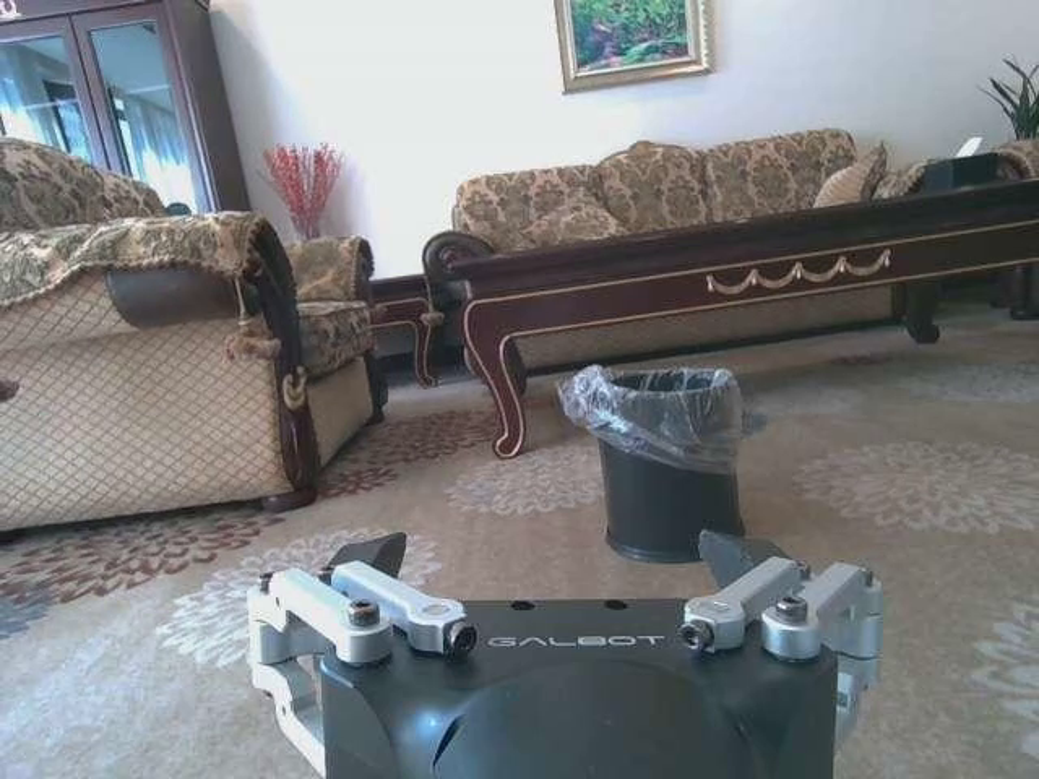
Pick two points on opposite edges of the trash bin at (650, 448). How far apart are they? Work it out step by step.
Physical size ~ 32.3 cm
Endpoints: (649, 371), (652, 559)
Size in pixels = sqrt((652 - 649)**2 + (559 - 371)**2) = 188 px
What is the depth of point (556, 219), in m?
3.12
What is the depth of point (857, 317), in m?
2.75
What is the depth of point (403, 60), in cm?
340.7
